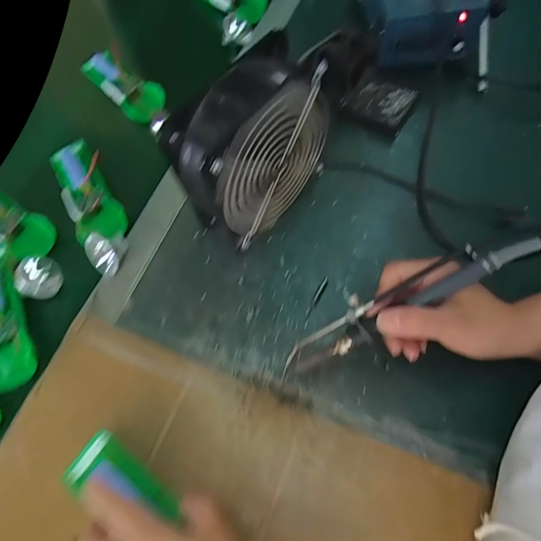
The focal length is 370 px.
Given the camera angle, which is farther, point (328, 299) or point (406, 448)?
point (328, 299)

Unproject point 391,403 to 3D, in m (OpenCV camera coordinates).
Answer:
(0.104, 0.114, 0.314)

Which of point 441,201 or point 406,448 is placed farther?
point 441,201

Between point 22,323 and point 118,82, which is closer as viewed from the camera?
point 22,323

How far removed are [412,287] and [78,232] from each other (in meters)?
0.322

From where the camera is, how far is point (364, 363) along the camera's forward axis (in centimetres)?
32.8

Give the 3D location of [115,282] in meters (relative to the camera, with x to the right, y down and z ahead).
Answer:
(-0.156, 0.012, 0.370)

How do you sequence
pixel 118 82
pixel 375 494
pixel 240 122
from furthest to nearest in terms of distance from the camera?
1. pixel 118 82
2. pixel 375 494
3. pixel 240 122

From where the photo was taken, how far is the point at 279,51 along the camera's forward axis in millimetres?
282

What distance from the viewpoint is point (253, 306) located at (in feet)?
1.177

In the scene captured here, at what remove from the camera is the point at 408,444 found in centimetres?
29.8

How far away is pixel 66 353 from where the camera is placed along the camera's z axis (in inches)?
13.51

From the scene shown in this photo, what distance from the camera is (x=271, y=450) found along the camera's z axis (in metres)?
0.304

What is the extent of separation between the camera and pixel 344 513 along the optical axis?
0.927 ft

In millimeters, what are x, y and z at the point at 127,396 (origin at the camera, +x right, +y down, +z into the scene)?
(-129, 114, 330)

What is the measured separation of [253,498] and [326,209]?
274 millimetres

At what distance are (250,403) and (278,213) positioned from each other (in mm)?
188

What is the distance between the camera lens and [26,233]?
37.9 centimetres

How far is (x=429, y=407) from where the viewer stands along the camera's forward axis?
30.8 centimetres

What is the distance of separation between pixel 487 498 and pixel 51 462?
13.75 inches

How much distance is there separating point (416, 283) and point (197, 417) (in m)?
0.214

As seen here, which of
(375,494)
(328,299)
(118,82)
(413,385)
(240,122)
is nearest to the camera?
(240,122)

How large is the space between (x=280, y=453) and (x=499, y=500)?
0.505ft
